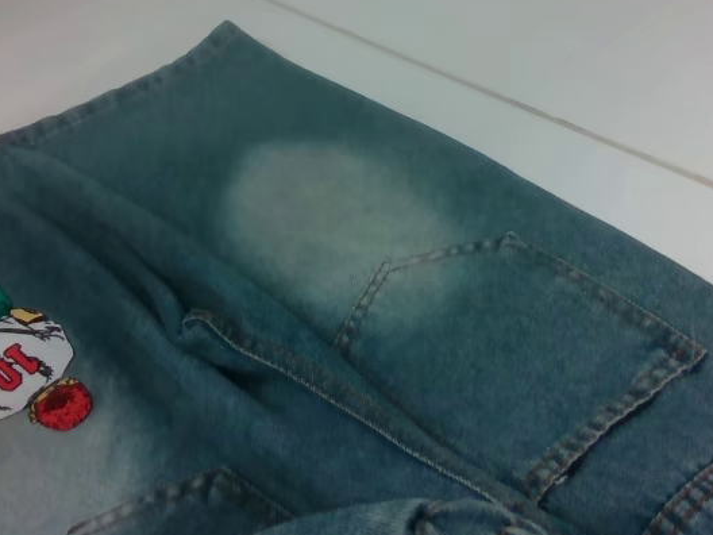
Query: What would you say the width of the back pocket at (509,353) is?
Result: About 128 mm.
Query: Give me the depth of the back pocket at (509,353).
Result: The depth is 351 mm.
